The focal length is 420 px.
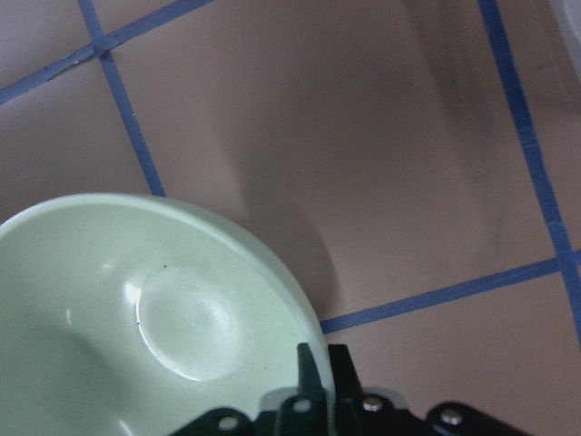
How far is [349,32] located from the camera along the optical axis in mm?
264

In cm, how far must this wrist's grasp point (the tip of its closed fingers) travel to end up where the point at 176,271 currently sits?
7.1

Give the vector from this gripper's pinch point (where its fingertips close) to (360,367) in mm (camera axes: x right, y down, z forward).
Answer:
(37, 49, 142)

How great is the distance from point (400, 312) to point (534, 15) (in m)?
0.20

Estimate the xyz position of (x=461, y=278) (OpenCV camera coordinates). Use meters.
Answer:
(0.112, 0.040, 0.279)

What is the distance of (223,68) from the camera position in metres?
0.28

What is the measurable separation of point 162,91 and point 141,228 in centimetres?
16.9

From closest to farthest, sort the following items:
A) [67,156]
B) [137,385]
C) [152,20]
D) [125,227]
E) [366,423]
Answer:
[366,423] → [125,227] → [137,385] → [152,20] → [67,156]

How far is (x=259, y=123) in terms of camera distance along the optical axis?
28.4cm

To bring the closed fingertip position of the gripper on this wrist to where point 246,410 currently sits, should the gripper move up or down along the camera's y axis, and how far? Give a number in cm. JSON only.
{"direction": "down", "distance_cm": 2.4}

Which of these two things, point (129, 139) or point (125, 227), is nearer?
point (125, 227)

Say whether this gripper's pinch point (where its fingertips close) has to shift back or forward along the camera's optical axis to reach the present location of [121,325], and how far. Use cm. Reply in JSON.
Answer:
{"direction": "forward", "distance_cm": 2.3}

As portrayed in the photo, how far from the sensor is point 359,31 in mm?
263

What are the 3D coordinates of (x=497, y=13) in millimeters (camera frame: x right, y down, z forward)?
(121, -121, 248)

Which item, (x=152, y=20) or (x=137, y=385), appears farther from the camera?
(x=152, y=20)

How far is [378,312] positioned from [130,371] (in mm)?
169

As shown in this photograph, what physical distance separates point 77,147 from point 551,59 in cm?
32.0

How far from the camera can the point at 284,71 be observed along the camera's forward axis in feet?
0.90

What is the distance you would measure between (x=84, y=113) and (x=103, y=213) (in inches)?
7.87

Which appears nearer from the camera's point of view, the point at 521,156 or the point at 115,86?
the point at 521,156

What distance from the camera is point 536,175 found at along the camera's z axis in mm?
260

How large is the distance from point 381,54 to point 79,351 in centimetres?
23.1

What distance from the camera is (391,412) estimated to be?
110 millimetres

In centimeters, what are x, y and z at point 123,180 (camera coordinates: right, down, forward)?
(-12.4, -2.8, 30.9)

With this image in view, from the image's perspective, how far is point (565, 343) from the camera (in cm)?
27.5

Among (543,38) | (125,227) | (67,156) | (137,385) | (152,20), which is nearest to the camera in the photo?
(125,227)

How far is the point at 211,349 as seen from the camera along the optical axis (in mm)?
182
